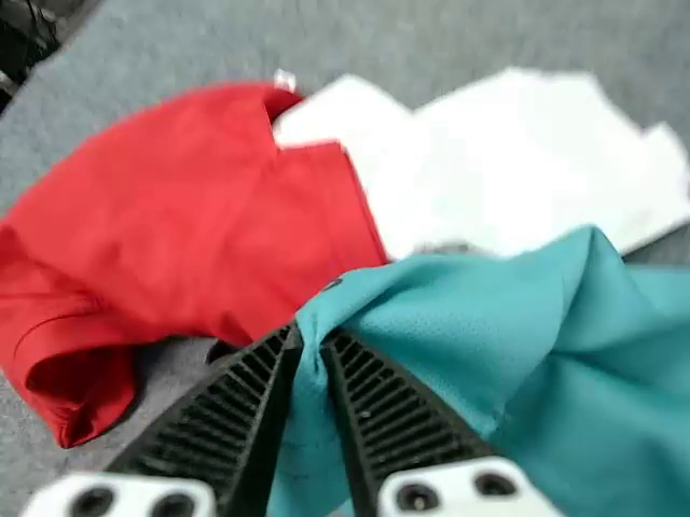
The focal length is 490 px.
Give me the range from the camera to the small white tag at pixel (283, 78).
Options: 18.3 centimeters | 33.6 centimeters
33.6 centimeters
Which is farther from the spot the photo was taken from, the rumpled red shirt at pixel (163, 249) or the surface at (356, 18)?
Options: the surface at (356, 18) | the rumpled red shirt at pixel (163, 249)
the surface at (356, 18)
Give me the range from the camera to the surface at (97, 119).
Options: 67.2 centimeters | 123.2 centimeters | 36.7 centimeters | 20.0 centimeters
36.7 centimeters
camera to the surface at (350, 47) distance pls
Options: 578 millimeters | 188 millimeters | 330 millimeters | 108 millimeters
330 millimeters
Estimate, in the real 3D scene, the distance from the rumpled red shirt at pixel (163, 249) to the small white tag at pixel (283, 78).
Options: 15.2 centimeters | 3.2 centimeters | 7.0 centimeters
15.2 centimeters
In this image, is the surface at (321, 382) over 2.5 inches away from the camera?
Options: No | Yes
Yes
